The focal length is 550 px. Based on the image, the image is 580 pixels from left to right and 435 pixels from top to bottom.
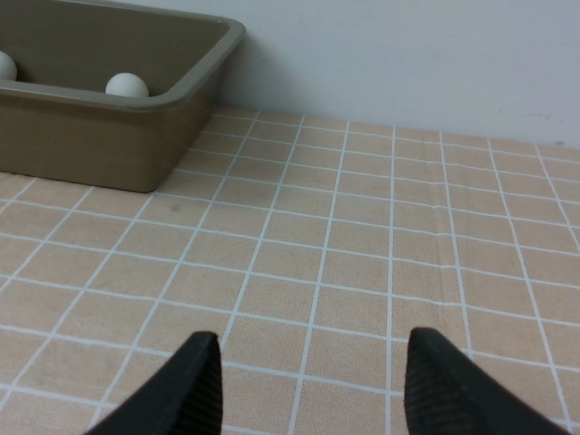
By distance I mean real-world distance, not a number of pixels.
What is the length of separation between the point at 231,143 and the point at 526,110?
303mm

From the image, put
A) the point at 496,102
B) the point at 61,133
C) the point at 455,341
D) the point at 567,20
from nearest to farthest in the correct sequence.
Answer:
the point at 455,341, the point at 61,133, the point at 567,20, the point at 496,102

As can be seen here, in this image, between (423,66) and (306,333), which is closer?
(306,333)

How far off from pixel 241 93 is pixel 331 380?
15.04 inches

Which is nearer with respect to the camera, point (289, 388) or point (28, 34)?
point (289, 388)

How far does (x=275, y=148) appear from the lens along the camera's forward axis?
0.529 metres

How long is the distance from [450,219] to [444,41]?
19.6 centimetres

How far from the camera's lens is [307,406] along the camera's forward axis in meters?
0.286

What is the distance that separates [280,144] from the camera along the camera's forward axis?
0.537 m

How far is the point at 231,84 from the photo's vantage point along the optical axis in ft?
1.960

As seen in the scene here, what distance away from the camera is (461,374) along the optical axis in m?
0.093

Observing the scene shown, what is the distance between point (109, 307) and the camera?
0.336 meters

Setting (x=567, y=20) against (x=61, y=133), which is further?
(x=567, y=20)

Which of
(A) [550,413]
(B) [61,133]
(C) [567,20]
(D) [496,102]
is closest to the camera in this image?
(A) [550,413]

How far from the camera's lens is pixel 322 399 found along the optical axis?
0.955 ft

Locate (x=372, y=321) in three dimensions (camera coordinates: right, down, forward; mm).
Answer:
(52, 65, 342)

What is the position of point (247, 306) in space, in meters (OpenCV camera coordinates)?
(-0.027, 0.056, 0.346)

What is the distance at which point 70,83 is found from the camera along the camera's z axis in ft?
1.923

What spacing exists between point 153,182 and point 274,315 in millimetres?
167

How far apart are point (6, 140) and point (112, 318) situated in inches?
7.30

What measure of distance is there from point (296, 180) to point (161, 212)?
123mm

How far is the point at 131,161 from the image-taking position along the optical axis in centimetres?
41.7

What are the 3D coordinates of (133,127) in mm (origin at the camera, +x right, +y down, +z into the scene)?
(-110, -63, 388)
